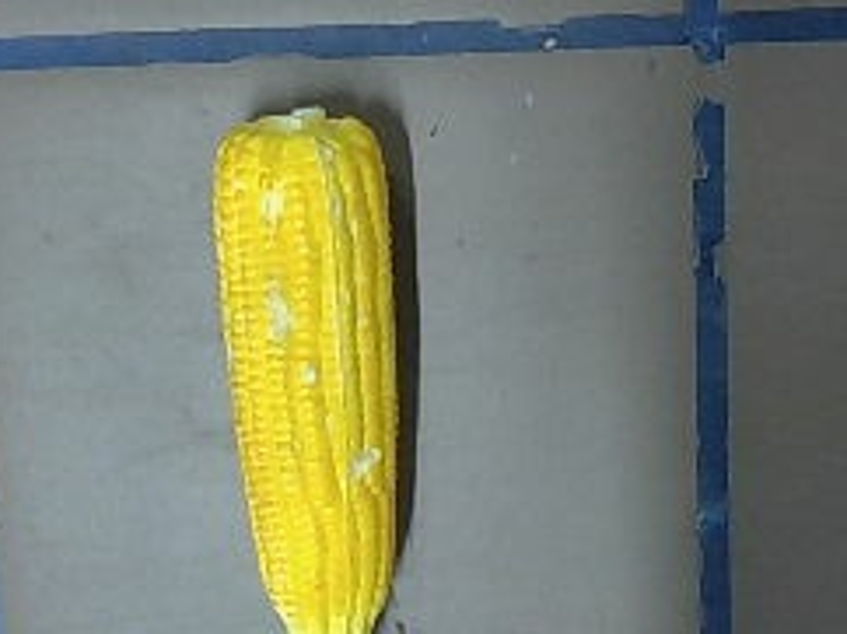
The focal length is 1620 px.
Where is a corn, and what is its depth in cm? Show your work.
Location: (299, 194)
Edges: (237, 411), (394, 401)
Span in the image = sqrt((394 - 237)^2 + (411 - 401)^2) = 157 px
Actual span: about 4.6 cm
Distance from the camera = focal length * actual span / span in the image = 1620 * 4.6 / 157 = 47.5 cm
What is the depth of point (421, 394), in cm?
51.8
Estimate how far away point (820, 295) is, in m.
0.510
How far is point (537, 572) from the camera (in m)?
0.527
